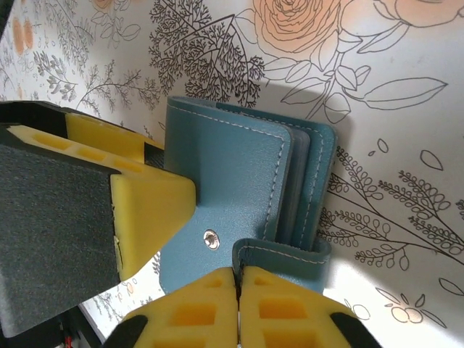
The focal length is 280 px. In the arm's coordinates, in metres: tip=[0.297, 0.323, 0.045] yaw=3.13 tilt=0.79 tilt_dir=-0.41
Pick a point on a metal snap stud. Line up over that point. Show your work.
Metal snap stud: at (210, 239)
Going straight down, the gripper lands at: (289, 250)
Error right in the picture ≈ -0.026 m
Error up in the picture ≈ 0.005 m
Picture right, in the arm's axes = (cos(yaw), sin(yaw)) = (cos(3.13), sin(3.13)) = (-1.000, 0.012)
Picture up, in the arm's axes = (-sin(yaw), cos(yaw)) = (-0.012, -1.000)
Move = error right × picture right + error up × picture up = -0.026 × (-1.000, 0.012) + 0.005 × (-0.012, -1.000) = (0.026, -0.005) m
Target = tip + move = (0.297, 0.323) + (0.026, -0.005) = (0.323, 0.318) m
Length of the move = √(0.026² + (-0.005)²) = 0.026 m
Lined up to begin with (within 0.02 m)? 0.026 ≥ 0.02, so no
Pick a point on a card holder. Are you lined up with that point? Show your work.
Card holder: at (225, 167)
Going straight down, the gripper lands at: (289, 250)
Error right in the picture ≈ -0.015 m
Error up in the picture ≈ 0.036 m
Picture right, in the arm's axes = (cos(yaw), sin(yaw)) = (cos(3.13), sin(3.13)) = (-1.000, 0.012)
Picture up, in the arm's axes = (-sin(yaw), cos(yaw)) = (-0.012, -1.000)
Move = error right × picture right + error up × picture up = -0.015 × (-1.000, 0.012) + 0.036 × (-0.012, -1.000) = (0.015, -0.036) m
Target = tip + move = (0.297, 0.323) + (0.015, -0.036) = (0.312, 0.287) m
Length of the move = √(0.015² + (-0.036)²) = 0.039 m
Lined up (within 0.02 m)? 0.039 ≥ 0.02, so no
